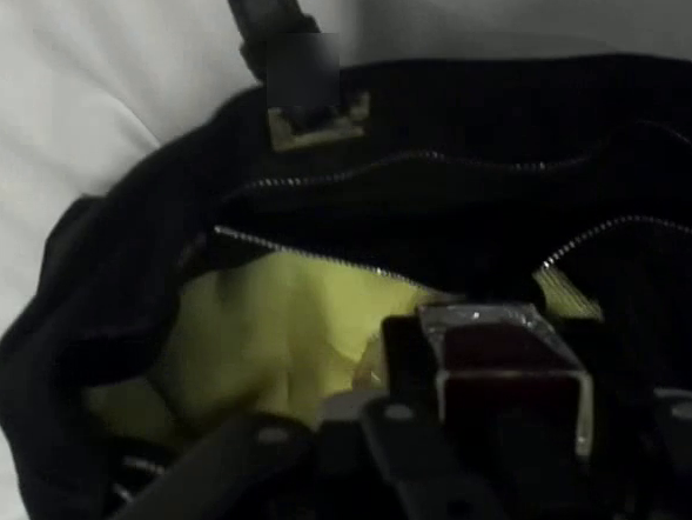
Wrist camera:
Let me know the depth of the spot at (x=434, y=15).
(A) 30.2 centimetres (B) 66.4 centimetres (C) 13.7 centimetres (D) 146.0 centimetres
(A)
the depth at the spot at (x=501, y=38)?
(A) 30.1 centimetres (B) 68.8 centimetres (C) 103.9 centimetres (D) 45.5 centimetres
(A)
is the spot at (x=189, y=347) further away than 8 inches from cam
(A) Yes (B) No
(A)
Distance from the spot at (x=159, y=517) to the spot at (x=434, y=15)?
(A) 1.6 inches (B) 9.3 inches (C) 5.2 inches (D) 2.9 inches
(B)
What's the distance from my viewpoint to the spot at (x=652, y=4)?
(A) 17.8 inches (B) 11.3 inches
(B)
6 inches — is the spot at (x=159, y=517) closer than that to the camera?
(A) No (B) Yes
(B)
